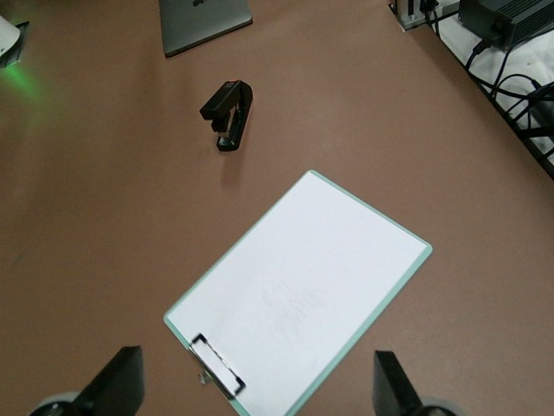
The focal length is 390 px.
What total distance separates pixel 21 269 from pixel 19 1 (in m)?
1.072

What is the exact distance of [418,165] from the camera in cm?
56.1

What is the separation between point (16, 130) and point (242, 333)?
0.758m

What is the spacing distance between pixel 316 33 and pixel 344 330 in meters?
0.587

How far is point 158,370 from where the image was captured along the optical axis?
0.506 meters

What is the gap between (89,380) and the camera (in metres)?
0.527

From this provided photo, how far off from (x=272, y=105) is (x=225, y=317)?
386 millimetres

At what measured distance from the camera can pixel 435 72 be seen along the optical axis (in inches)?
25.44

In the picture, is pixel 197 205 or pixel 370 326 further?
pixel 197 205

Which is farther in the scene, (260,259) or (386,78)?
(386,78)

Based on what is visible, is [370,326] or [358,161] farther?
[358,161]

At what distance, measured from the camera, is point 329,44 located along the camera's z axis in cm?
75.8

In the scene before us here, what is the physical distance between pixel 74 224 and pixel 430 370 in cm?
60.8

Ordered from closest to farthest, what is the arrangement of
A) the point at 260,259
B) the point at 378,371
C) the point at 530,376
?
the point at 378,371 → the point at 530,376 → the point at 260,259

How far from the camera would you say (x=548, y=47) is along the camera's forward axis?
0.616 m

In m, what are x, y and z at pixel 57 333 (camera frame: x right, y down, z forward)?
(-0.326, 0.186, 0.581)

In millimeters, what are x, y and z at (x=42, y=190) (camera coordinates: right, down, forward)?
(-451, -33, 762)

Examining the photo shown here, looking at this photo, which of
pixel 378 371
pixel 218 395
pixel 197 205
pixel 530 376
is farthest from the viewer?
pixel 197 205

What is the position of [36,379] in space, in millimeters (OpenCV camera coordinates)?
(-338, 241, 550)

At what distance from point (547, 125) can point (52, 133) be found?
919mm

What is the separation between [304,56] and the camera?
758mm

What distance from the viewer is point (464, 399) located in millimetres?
396

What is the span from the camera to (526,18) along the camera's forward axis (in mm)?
591
